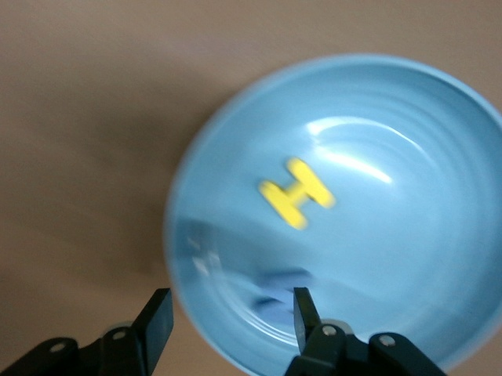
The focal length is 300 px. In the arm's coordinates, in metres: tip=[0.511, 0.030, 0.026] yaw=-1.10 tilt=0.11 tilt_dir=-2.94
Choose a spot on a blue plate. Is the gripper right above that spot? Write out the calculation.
Blue plate: pixel (400, 256)
Where the gripper would land: (236, 277)
Error right in the picture ~ 0.100 m
Error up in the picture ~ 0.013 m
Picture right, in the arm's axes = (cos(yaw), sin(yaw)) = (cos(-1.10), sin(-1.10)) = (0.454, -0.891)
Picture up, in the arm's axes = (-sin(yaw), cos(yaw)) = (0.891, 0.454)
Move = error right * picture right + error up * picture up = 0.100 * (0.454, -0.891) + 0.013 * (0.891, 0.454) = (0.057, -0.083) m
Target = tip + move = (0.511, 0.030) + (0.057, -0.083) = (0.568, -0.053) m
Length of the move = sqrt(0.057**2 + (-0.083)**2) = 0.101 m
Lined up (within 0.02 m)? 0.101 >= 0.02, so no
